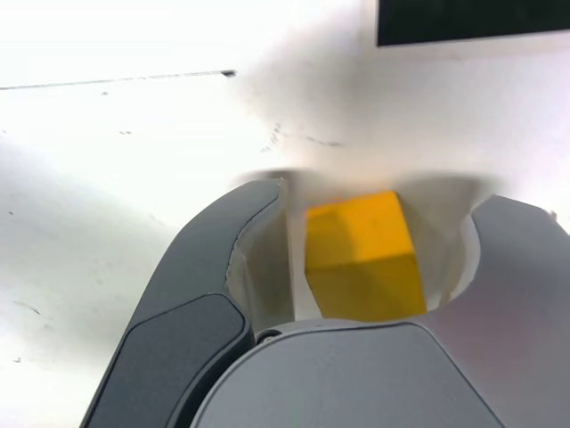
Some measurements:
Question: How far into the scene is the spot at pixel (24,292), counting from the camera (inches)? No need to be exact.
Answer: 8

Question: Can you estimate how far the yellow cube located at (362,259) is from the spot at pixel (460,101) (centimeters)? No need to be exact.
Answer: 7

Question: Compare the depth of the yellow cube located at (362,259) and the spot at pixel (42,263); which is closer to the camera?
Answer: yellow cube located at (362,259)

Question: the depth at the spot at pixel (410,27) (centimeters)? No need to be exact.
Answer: 11

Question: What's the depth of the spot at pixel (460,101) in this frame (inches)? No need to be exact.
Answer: 5

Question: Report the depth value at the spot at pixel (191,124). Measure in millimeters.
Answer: 139

